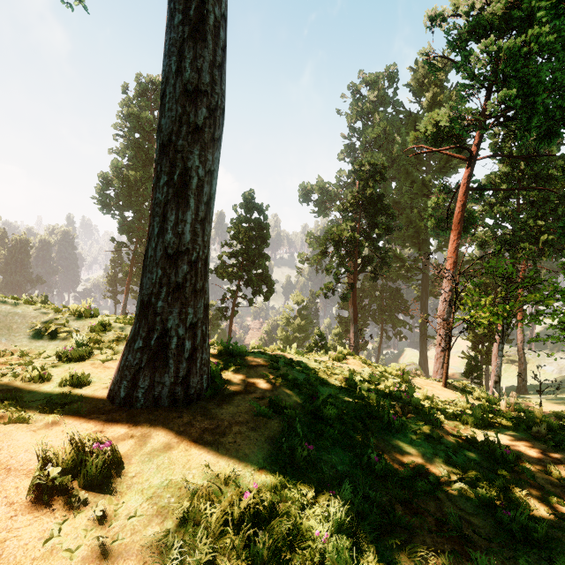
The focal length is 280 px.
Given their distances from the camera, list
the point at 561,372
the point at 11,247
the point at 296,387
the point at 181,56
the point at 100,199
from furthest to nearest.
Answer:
1. the point at 11,247
2. the point at 561,372
3. the point at 100,199
4. the point at 296,387
5. the point at 181,56

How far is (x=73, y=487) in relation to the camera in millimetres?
2766

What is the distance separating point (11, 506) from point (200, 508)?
5.49 feet

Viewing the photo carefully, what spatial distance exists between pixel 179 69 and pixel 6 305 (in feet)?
21.9

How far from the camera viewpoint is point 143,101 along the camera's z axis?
42906 millimetres

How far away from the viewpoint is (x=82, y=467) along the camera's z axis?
2811 millimetres

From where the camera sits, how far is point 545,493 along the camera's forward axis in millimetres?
4234

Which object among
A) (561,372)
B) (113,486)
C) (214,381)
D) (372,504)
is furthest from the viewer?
(561,372)

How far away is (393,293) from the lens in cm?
5688

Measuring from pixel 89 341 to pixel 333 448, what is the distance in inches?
225

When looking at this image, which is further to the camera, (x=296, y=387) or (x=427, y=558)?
(x=296, y=387)

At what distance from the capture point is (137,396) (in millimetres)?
4035

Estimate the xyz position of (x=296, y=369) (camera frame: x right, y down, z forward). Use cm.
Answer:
(35, 222, 721)

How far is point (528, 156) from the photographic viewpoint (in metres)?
17.8

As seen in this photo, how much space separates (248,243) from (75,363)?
27.3 m

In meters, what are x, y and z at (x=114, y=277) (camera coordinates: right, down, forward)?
(-37.78, -1.09, 63.47)

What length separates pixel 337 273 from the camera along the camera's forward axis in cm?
2917

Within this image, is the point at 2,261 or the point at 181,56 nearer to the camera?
the point at 181,56

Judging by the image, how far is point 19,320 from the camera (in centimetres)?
648

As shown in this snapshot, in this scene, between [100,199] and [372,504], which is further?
[100,199]

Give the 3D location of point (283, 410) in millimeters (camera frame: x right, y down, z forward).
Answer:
(22, 2126, 4707)

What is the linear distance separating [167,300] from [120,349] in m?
3.02

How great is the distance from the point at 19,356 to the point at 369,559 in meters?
6.77
